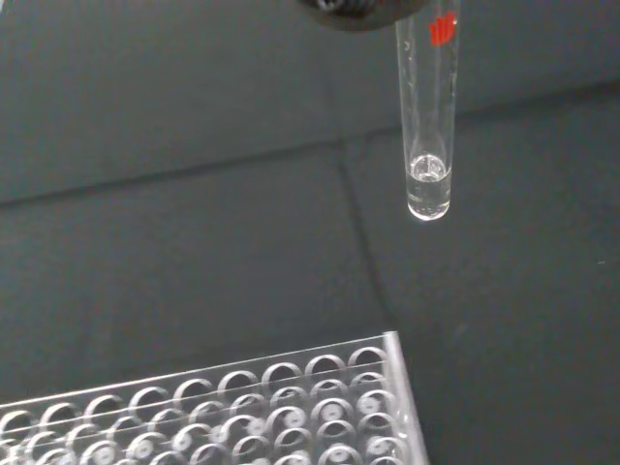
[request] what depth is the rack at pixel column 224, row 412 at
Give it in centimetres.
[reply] 37.7 cm
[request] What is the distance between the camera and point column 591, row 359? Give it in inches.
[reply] 14.9 in
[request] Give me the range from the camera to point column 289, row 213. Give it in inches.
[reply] 18.5 in
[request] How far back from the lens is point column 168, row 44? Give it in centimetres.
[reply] 61.0 cm
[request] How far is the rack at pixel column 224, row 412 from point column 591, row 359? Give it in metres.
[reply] 0.234 m
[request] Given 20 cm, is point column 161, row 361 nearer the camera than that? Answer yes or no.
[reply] no
